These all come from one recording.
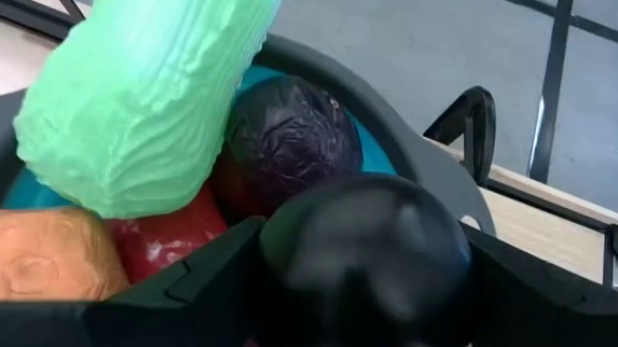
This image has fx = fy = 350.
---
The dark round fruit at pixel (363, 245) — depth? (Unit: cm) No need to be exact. ~7 cm
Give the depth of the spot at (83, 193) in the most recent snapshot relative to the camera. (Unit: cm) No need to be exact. ~12 cm
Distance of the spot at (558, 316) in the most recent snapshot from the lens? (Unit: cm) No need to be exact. ~6 cm
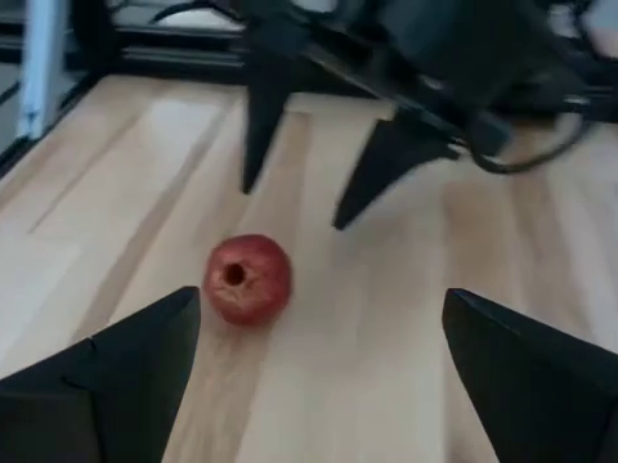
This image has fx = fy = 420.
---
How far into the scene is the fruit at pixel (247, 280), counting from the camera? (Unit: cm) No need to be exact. ~19 cm
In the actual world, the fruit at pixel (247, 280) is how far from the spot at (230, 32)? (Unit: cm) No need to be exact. ~33 cm
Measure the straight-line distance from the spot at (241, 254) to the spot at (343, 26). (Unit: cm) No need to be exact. ~12 cm
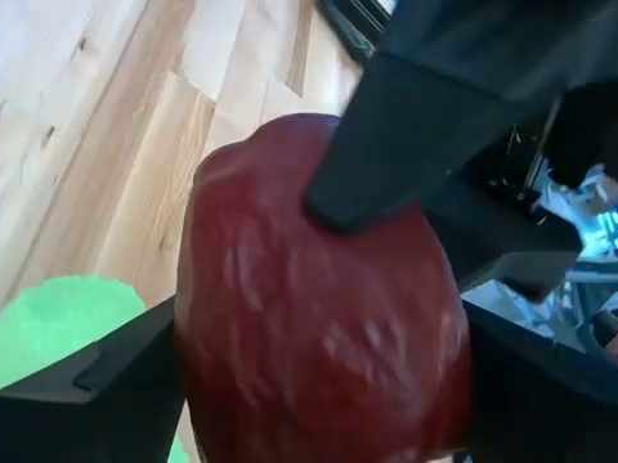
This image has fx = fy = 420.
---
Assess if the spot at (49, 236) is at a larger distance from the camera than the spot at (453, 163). yep
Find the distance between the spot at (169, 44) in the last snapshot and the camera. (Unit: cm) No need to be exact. ~32 cm
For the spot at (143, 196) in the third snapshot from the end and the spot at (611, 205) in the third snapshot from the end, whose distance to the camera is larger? the spot at (611, 205) in the third snapshot from the end
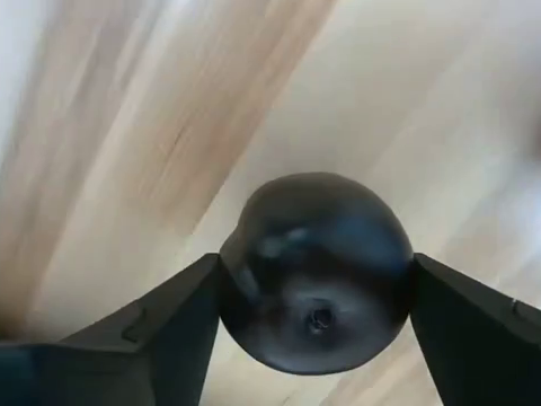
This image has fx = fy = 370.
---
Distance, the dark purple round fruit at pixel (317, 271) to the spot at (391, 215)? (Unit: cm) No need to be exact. ~3 cm
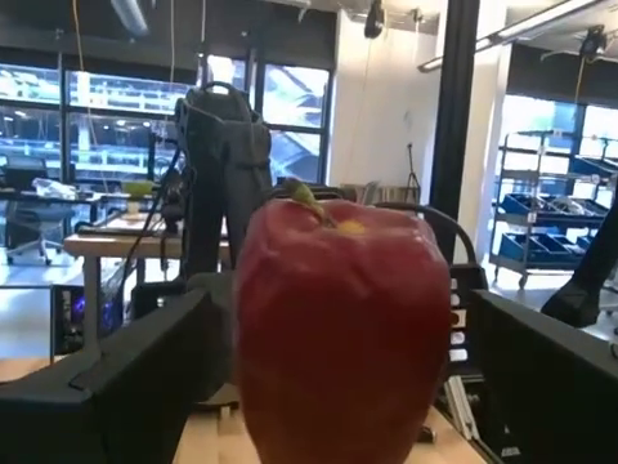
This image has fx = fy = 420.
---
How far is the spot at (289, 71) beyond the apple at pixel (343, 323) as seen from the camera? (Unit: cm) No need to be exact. ~421 cm
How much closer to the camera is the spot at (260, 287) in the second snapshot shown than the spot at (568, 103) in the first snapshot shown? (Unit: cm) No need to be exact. 109 cm
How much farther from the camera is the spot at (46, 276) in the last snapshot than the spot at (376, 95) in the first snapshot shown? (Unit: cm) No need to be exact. 326 cm
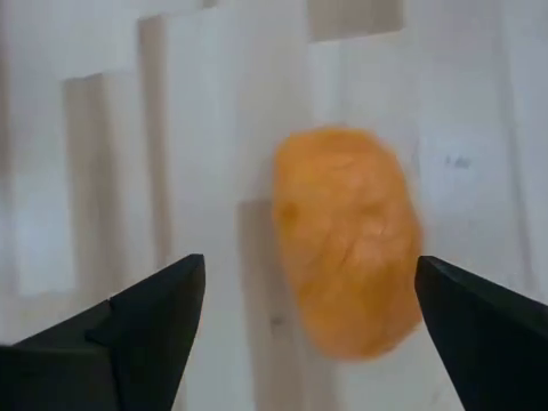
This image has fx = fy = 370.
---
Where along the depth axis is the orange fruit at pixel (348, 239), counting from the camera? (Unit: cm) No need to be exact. ~13 cm
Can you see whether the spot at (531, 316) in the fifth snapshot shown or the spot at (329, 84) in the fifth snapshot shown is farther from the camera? the spot at (329, 84) in the fifth snapshot shown
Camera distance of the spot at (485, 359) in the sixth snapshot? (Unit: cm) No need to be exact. ~8 cm
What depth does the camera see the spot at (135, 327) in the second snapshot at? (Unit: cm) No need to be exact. ~8 cm
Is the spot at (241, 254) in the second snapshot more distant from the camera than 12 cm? yep
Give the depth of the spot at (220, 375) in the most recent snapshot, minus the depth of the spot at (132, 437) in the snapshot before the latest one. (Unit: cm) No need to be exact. 11 cm
